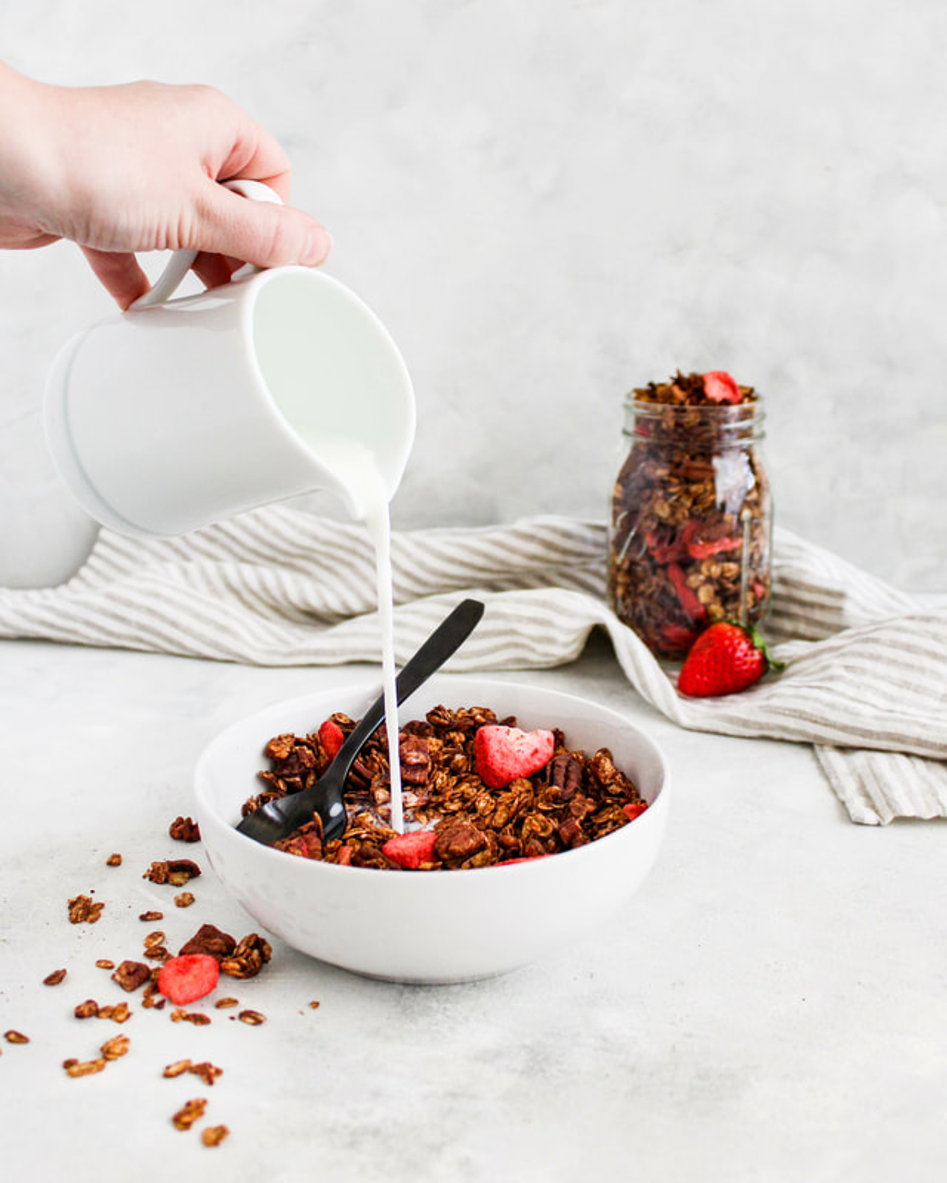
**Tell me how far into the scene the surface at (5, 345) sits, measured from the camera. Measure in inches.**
38.1 inches

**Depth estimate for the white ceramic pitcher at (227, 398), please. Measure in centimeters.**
55.5 centimeters

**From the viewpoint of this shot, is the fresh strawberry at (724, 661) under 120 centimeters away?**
Yep

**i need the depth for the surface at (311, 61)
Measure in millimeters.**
919 millimeters

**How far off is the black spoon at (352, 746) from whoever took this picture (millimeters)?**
667 millimeters

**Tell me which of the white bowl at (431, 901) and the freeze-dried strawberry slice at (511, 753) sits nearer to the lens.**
The white bowl

